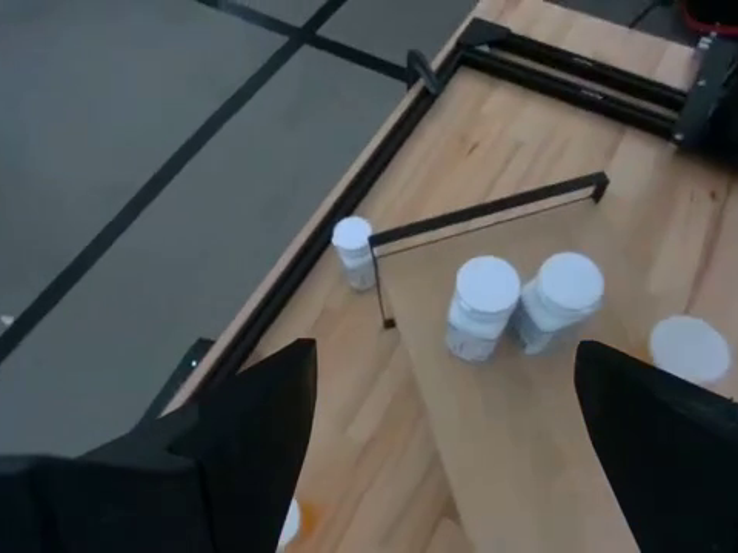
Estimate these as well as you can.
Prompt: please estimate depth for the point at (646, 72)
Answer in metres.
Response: Close to 0.666 metres.

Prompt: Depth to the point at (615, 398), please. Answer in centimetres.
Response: It's roughly 8.7 centimetres from the lens.

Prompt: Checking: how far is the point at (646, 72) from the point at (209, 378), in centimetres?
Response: Around 69.1 centimetres.

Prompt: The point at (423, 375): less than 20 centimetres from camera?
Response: No

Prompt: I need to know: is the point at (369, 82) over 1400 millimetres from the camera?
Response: Yes

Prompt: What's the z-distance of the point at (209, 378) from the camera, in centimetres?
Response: The camera is 52.3 centimetres from the point at (209, 378).

